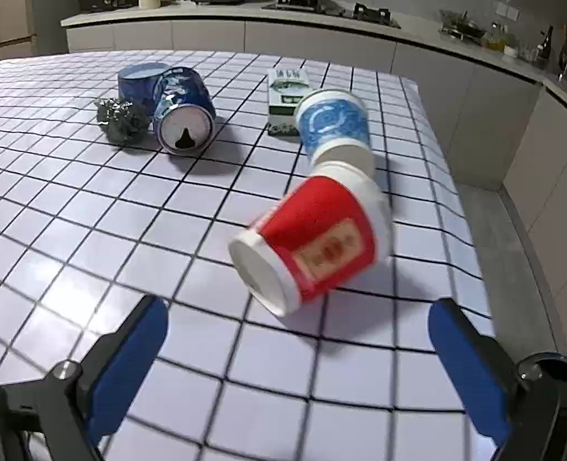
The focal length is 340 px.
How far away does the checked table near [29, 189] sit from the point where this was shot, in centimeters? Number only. 25.9
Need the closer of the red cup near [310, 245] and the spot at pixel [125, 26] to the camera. red cup near [310, 245]
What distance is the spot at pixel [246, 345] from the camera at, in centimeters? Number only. 18.0
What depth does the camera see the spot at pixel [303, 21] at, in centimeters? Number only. 141.6
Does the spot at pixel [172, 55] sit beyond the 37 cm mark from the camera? Yes
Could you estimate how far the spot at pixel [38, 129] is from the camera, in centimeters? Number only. 34.4
